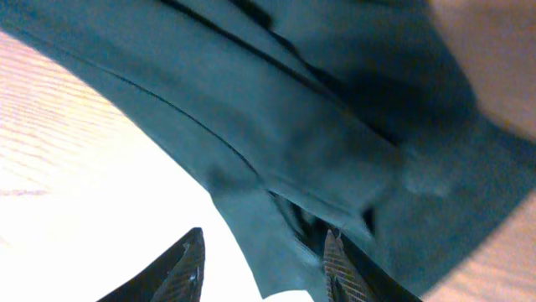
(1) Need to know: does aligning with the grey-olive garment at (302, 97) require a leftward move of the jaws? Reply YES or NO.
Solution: NO.
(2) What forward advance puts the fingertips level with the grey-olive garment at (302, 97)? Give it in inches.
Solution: 4.1 inches forward.
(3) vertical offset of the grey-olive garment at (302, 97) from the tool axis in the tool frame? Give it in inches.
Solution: 1.1 inches up.
